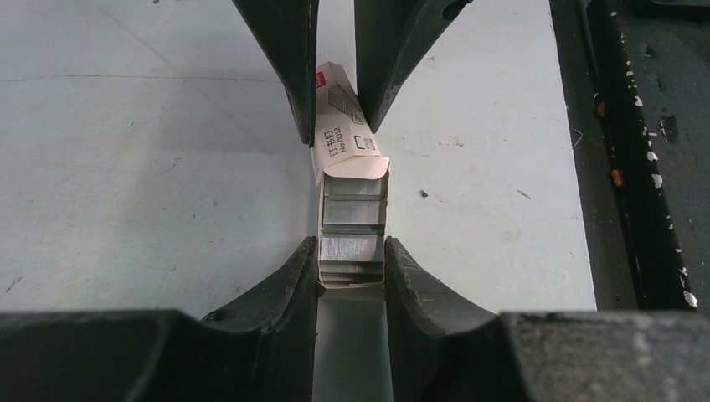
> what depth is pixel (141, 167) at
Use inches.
7.0 inches
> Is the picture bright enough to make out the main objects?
Yes, the light is even and the main objects are easy to make out.
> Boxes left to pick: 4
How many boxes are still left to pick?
4 boxes
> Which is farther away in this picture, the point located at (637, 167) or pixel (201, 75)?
pixel (201, 75)
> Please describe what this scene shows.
Black gripper fingers are around a small, pale box with printing on it, above a worn white surface. A shiny strip at the bottom of the view mirrors part of the scene. A dark, scuffed edge runs along the right side.
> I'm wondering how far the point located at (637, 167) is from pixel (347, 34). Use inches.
6.7 inches
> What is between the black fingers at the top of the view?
A small pale box with printing
